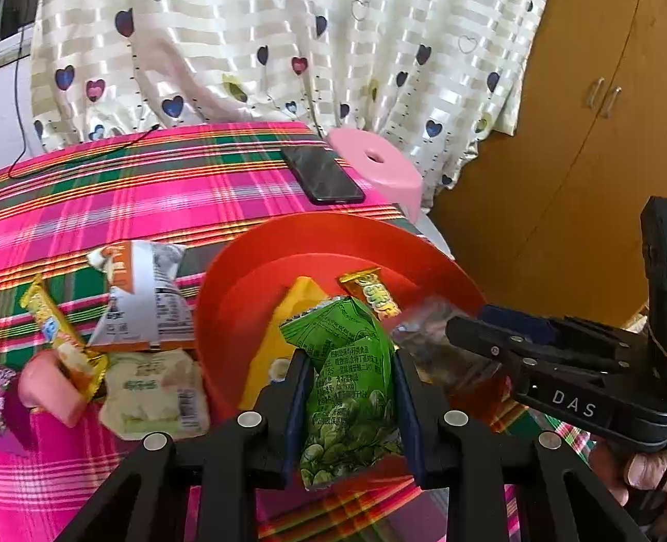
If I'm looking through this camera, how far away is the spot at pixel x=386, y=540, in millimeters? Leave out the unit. 140
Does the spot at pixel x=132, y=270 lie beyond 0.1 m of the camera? yep
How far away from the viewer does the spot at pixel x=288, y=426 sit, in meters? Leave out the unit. 0.078
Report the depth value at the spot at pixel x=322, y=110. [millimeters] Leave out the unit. 721
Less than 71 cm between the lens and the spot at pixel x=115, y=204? yep
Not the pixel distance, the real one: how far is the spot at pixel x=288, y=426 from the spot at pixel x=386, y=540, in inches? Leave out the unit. 5.7
